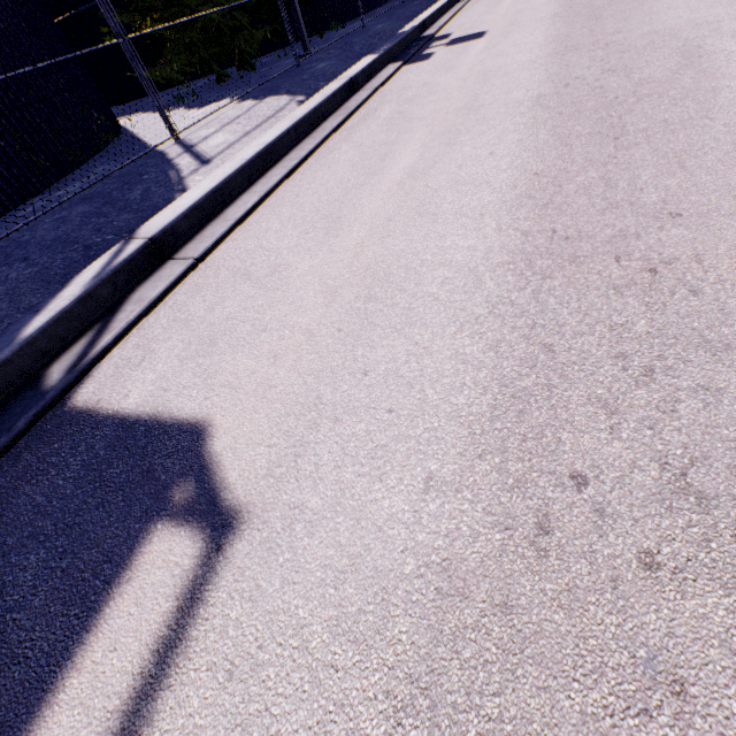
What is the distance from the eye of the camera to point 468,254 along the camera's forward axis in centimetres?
240

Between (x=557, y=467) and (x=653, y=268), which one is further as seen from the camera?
(x=653, y=268)

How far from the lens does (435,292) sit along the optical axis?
2219 millimetres

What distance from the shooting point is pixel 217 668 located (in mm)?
1190

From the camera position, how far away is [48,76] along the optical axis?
7.50 metres

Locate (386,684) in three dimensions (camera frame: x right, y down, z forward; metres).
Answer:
(0.05, 0.91, 1.06)

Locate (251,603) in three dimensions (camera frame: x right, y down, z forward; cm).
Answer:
(-41, 83, 130)

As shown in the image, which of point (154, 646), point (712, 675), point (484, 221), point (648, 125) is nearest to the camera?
point (712, 675)

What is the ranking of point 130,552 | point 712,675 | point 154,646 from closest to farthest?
1. point 712,675
2. point 154,646
3. point 130,552

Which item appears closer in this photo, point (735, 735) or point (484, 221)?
point (735, 735)

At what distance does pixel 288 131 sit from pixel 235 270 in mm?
2916

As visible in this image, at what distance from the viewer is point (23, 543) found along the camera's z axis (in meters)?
1.71

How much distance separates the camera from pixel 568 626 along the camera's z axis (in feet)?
3.45

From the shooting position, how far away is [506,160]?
3.21m

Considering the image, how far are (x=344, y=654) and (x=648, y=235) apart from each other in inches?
99.7

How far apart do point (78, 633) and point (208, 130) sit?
8.20 meters

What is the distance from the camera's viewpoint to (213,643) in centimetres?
124

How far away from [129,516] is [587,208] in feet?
10.3

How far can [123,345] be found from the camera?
8.82 ft

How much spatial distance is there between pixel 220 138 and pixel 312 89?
2821 mm

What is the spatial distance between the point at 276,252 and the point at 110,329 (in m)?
1.38

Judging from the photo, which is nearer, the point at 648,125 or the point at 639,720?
the point at 639,720

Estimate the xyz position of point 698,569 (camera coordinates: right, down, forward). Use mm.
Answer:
(957, 584, 1065)
